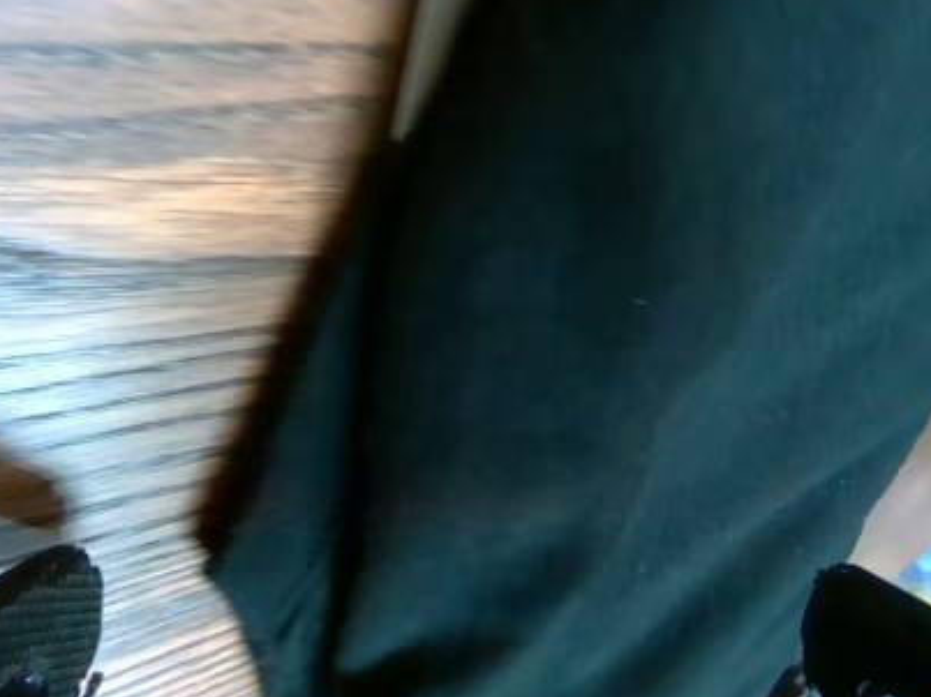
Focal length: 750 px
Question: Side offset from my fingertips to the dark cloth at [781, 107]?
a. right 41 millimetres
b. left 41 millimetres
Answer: a

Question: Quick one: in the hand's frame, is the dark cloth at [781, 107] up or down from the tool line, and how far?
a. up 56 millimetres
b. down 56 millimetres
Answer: a

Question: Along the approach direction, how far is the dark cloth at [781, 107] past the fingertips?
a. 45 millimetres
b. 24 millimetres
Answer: b

